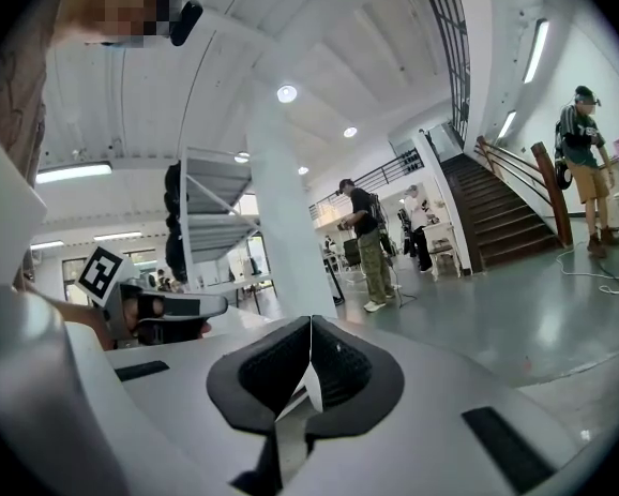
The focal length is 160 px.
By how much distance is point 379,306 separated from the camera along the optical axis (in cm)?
178.9

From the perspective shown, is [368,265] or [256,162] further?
[368,265]

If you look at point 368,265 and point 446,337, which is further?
point 368,265

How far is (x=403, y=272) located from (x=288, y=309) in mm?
2962

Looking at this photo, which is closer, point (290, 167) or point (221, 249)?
point (290, 167)

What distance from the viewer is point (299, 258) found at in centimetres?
86.0

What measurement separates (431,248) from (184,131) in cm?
369.1

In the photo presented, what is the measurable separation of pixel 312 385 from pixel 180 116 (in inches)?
106.22

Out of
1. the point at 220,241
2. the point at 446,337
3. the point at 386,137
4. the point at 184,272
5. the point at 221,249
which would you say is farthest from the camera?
the point at 386,137

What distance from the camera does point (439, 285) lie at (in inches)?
66.81

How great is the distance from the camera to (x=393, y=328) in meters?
1.247

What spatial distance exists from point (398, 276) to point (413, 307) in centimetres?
148.6

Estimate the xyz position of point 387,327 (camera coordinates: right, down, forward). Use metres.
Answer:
(0.692, 0.717, 1.297)

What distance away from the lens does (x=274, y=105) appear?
95.9 centimetres

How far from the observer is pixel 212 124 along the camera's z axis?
1.452 metres

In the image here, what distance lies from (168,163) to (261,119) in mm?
1768

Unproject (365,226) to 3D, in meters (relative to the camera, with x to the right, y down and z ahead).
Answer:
(0.677, -0.255, 1.870)

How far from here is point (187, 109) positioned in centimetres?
113.0

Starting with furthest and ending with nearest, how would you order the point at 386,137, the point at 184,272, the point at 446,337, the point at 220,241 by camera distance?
the point at 386,137
the point at 220,241
the point at 446,337
the point at 184,272

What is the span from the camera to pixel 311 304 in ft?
2.786

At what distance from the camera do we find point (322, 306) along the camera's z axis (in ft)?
2.942

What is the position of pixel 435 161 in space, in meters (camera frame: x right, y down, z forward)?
(1.667, -1.127, 1.637)

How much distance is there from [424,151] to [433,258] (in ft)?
4.930
